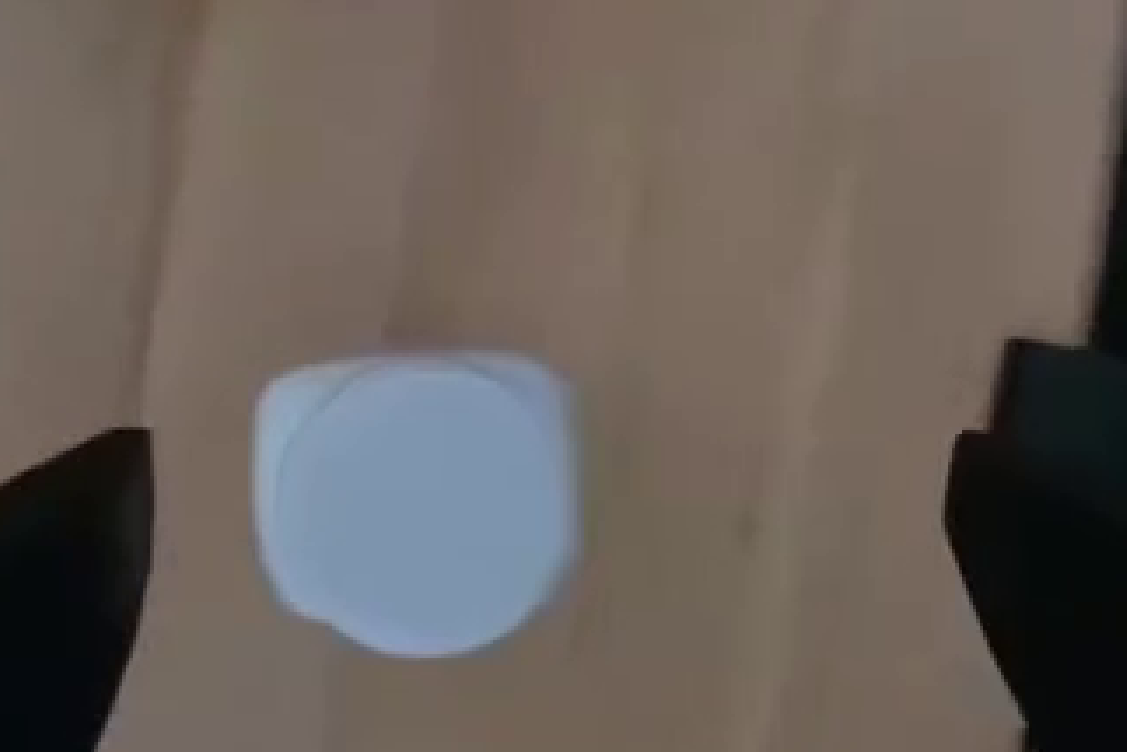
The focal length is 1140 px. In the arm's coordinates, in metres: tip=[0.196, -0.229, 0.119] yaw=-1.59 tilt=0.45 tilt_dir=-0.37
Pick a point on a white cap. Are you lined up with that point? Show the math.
White cap: pixel (414, 449)
Going straight down, the gripper lands at: (493, 455)
Offset right in the image ≈ -0.011 m
Offset up in the image ≈ 0.001 m
Image right, in the arm's axes = (cos(yaw), sin(yaw)) = (cos(-1.59), sin(-1.59)) = (-0.019, -1.000)
Image up, in the arm's axes = (-sin(yaw), cos(yaw)) = (1.000, -0.019)
Move = offset right · image right + offset up · image up = -0.011 · (-0.019, -1.000) + 0.001 · (1.000, -0.019) = (0.001, 0.011) m
Goal = tip + move = (0.196, -0.229) + (0.001, 0.011) = (0.197, -0.218) m
Distance to move = √(0.001² + 0.011²) = 0.011 m
Lined up (within 0.02 m)? 0.011 < 0.02, so yes
